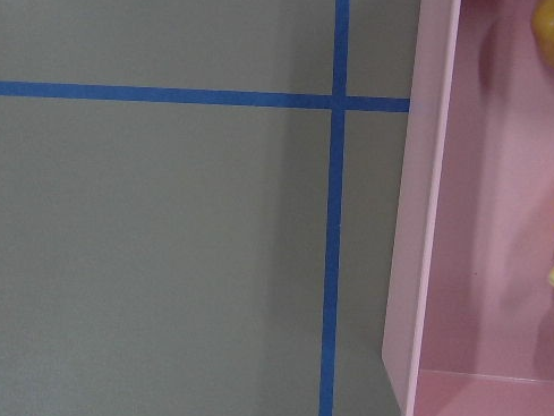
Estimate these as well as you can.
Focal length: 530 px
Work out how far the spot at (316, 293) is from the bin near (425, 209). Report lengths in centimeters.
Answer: Just about 12.2 centimeters.
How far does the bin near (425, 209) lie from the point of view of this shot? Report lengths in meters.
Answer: Approximately 0.289 meters.
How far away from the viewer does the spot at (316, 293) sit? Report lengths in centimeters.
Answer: Estimated at 38.1 centimeters.
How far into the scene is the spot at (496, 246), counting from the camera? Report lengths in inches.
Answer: Around 15.0 inches.
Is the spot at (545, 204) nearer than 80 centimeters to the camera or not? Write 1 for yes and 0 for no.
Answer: 1
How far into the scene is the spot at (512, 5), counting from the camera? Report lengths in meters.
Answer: The spot at (512, 5) sits about 0.371 meters away.
